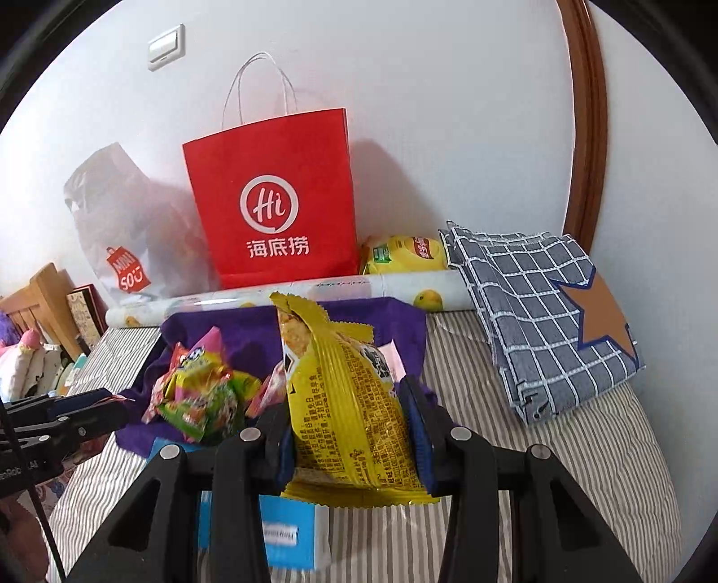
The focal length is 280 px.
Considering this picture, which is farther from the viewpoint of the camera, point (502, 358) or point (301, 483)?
point (502, 358)

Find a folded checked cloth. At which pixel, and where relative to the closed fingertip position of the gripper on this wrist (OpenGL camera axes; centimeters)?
(547,323), offset (24.8, 2.2, -16.4)

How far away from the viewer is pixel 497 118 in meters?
0.35

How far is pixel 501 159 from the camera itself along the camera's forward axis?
394mm

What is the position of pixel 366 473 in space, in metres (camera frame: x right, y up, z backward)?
(0.004, -0.052, -0.078)

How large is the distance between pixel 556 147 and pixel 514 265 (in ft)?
0.96

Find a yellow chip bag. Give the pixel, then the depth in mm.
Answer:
(404, 253), 427 mm

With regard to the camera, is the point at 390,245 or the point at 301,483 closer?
the point at 301,483

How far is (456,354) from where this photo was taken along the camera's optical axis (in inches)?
12.66

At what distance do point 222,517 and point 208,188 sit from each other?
15.45 inches

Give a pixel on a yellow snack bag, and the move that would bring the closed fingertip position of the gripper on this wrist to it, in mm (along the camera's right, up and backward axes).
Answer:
(350,403), offset (-2, 8, 46)

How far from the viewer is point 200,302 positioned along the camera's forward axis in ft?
1.20

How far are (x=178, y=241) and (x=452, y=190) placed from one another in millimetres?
479

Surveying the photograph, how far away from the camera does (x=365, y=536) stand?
167 mm

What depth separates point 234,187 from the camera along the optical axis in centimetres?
32.1

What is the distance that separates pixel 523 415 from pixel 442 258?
283mm

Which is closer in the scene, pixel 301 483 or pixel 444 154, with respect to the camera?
pixel 301 483

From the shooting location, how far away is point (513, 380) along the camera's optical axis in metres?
0.26

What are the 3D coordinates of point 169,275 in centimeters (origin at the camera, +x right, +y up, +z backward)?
(-30.1, 6.0, -37.4)

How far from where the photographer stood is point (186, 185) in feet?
1.38
